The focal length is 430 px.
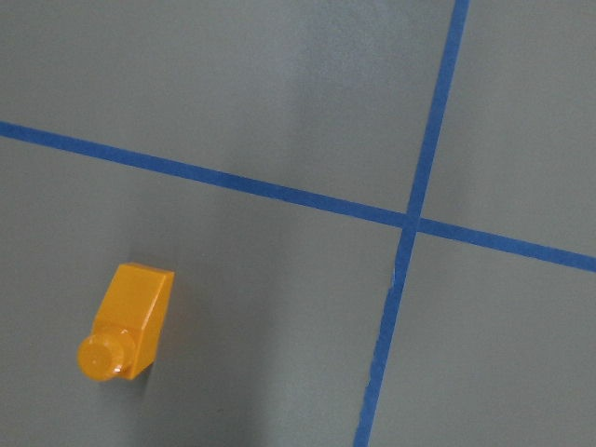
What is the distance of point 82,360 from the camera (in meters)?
0.23

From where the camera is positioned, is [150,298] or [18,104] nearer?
[150,298]

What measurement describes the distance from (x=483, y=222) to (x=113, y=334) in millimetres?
244

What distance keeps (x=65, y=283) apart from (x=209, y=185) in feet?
0.38

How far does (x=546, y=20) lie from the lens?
0.962 ft

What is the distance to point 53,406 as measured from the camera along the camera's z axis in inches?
11.34

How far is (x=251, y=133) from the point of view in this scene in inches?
11.48

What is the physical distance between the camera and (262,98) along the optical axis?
11.50 inches

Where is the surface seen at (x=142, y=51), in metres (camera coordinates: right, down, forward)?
(-0.106, -0.116, 0.293)

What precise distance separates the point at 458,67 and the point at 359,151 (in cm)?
8.8

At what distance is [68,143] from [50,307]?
111 mm

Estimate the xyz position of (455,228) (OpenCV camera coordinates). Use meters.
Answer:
(0.106, 0.004, 0.290)

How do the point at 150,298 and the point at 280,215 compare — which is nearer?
the point at 150,298

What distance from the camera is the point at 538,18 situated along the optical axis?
0.29 metres

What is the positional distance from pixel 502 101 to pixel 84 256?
302 mm

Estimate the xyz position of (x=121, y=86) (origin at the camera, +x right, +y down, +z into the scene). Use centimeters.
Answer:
(-12.1, -9.2, 29.2)

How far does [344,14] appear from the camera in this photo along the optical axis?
29.3cm

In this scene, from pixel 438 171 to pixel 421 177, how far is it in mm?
12

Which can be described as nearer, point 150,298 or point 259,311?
point 150,298

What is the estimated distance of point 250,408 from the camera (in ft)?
0.94

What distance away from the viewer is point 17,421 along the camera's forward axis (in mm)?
288
